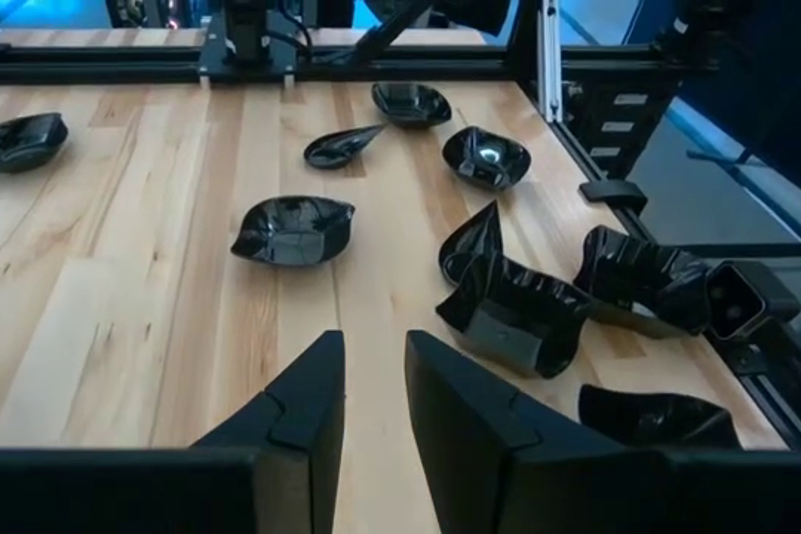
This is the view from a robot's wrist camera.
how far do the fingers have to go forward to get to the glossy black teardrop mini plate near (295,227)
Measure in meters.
0.281 meters along the approach axis.

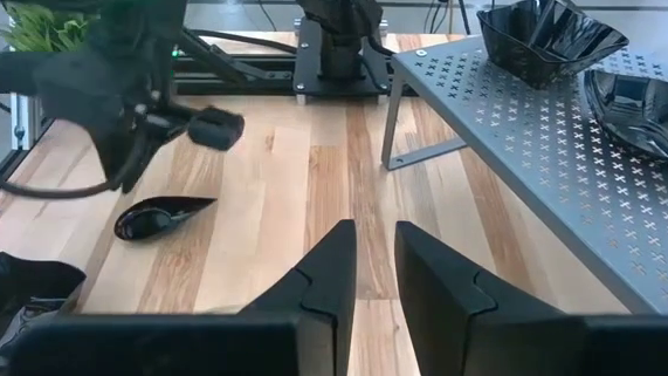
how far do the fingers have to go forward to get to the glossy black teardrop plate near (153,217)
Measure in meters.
0.222 meters along the approach axis.

